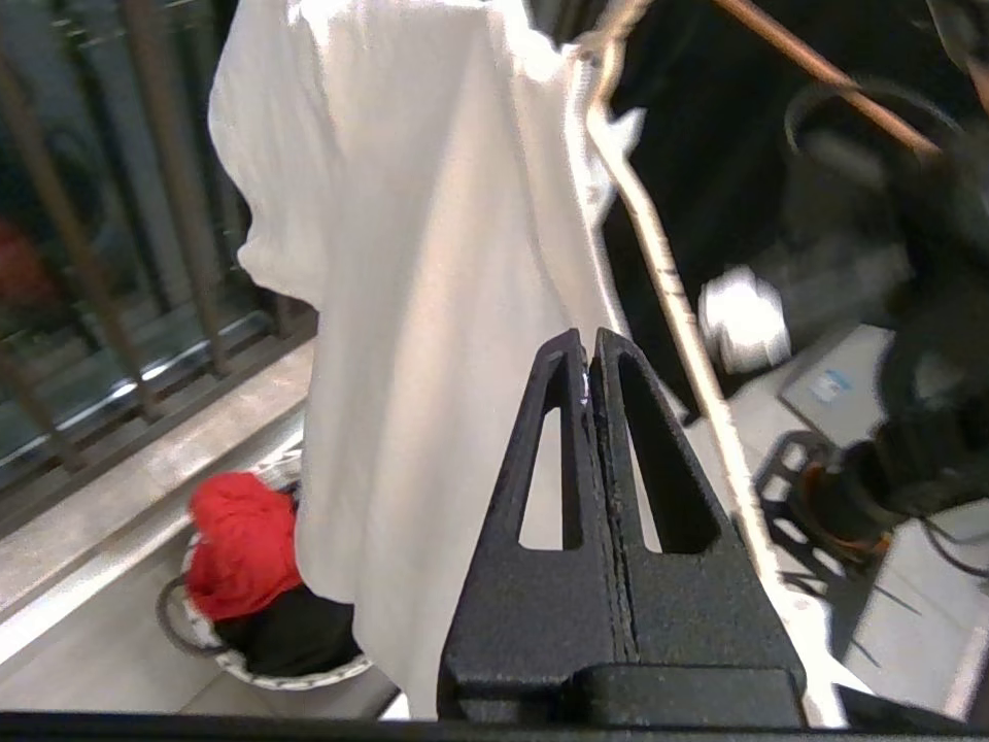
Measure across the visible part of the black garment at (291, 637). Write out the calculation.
Physical span: about 11.5 cm
Edges: (275, 599), (307, 673)
Span in the image = sqrt((307 - 275)^2 + (673 - 599)^2) = 81 px
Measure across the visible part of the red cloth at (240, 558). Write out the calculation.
Physical span: about 20.5 cm
Edges: (231, 473), (247, 615)
Span in the image = sqrt((247 - 231)^2 + (615 - 473)^2) = 143 px
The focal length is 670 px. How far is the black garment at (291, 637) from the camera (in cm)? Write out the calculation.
Distance from the camera = focal length * physical span / span in the image = 670 * 11.5 / 81 = 95.1 cm
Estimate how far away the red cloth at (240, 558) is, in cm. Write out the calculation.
Distance from the camera = focal length * physical span / span in the image = 670 * 20.5 / 143 = 96.0 cm
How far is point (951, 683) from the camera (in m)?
1.499
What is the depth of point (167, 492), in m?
1.053
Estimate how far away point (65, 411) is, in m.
0.955
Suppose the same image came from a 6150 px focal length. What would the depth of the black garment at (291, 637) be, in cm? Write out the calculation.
Distance from the camera = focal length * physical span / span in the image = 6150 * 11.5 / 81 = 873.1 cm
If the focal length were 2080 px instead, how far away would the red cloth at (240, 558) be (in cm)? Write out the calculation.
Distance from the camera = focal length * physical span / span in the image = 2080 * 20.5 / 143 = 298.2 cm
